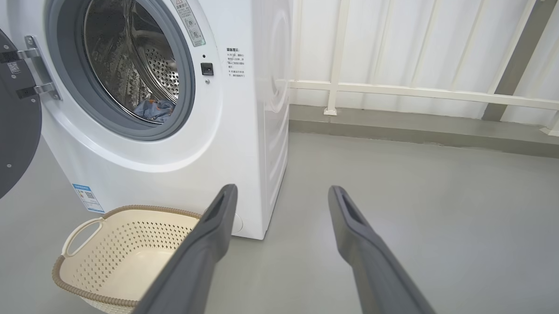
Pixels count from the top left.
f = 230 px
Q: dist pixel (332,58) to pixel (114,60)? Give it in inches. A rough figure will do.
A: About 37 inches
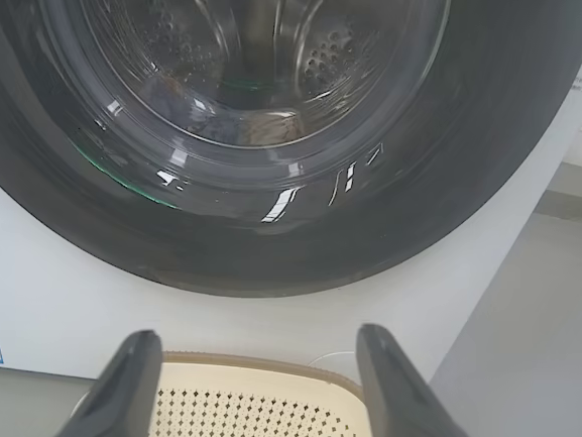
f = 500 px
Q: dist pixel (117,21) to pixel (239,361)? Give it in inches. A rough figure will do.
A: About 13 inches
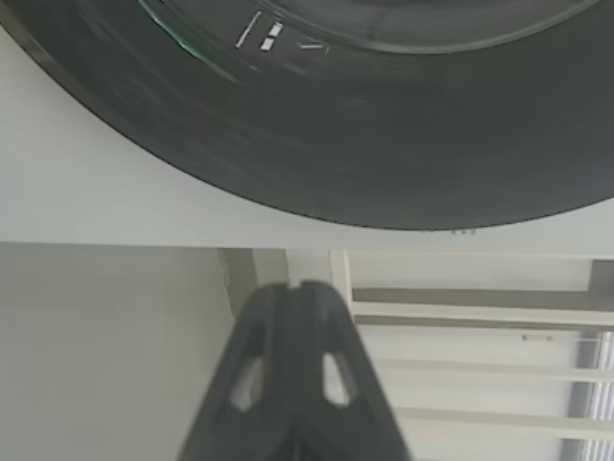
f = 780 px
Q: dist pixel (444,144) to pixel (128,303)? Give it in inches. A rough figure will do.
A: About 34 inches
